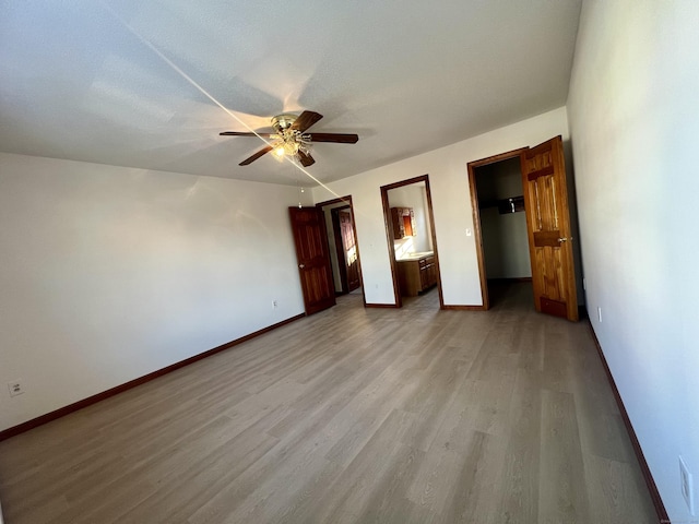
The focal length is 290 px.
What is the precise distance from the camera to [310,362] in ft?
10.2

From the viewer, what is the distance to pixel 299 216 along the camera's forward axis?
532 centimetres

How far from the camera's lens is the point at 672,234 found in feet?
2.78

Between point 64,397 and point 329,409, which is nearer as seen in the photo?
point 329,409

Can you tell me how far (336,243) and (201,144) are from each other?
4431 mm

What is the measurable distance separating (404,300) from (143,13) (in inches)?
194

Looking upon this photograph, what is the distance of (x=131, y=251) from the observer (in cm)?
330

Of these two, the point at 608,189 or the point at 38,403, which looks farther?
the point at 38,403

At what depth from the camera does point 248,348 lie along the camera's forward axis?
3936 millimetres

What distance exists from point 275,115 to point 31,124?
1831 mm

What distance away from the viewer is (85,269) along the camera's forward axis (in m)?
2.97

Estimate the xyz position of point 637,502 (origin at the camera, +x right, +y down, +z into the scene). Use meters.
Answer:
(1.19, 1.00, 1.18)

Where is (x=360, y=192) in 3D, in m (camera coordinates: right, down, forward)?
(0.20, -1.22, 5.02)

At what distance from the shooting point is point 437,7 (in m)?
1.56

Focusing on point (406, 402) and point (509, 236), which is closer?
point (406, 402)

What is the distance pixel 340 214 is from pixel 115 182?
469cm

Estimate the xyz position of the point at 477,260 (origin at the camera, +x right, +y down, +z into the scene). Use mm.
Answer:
(1832, -23, 4070)

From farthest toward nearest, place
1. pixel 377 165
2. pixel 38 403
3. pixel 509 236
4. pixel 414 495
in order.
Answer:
1. pixel 509 236
2. pixel 377 165
3. pixel 38 403
4. pixel 414 495

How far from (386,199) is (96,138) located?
12.0 feet

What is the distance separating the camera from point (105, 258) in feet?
10.2

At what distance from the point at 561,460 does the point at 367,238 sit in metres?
4.02

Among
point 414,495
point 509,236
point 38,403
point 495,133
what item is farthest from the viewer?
point 509,236

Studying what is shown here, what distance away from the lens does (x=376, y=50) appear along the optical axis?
185 centimetres
